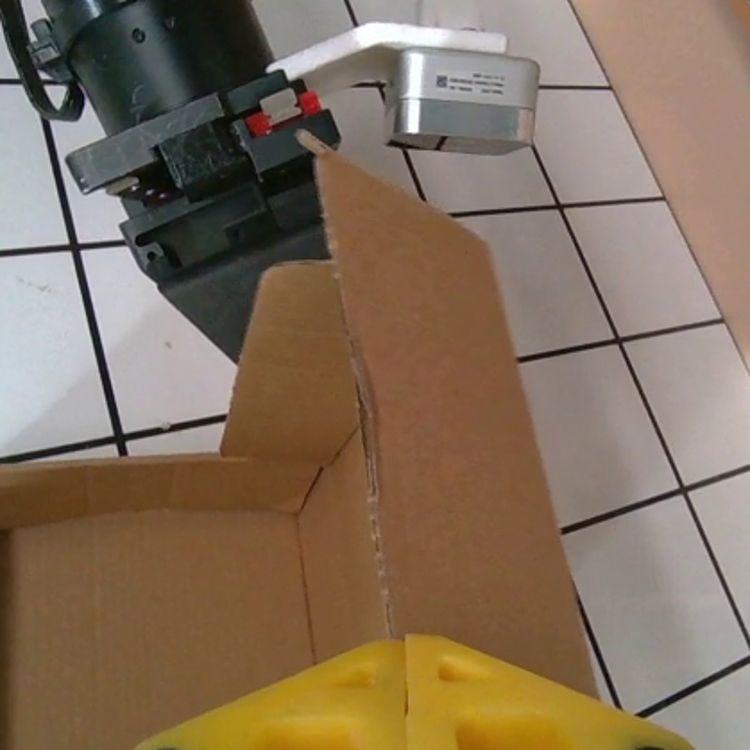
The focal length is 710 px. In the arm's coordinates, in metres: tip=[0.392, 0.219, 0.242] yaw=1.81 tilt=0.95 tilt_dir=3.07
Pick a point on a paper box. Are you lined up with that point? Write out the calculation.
Paper box: at (88, 659)
Where the gripper would land if it went straight down: (182, 714)
Error right in the image ≈ -0.038 m
Error up in the image ≈ 0.021 m
Image right, in the arm's axes = (cos(yaw), sin(yaw)) = (cos(1.81), sin(1.81)) = (-0.237, 0.972)
Image up, in the arm's axes = (-sin(yaw), cos(yaw)) = (-0.972, -0.237)
Move = error right · image right + error up · image up = -0.038 · (-0.237, 0.972) + 0.021 · (-0.972, -0.237) = (-0.011, -0.042) m
Goal = tip + move = (0.392, 0.219) + (-0.011, -0.042) = (0.381, 0.177) m
Length of the move = √((-0.011)² + (-0.042)²) = 0.043 m
Lined up (within 0.02 m)? 0.043 ≥ 0.02, so no
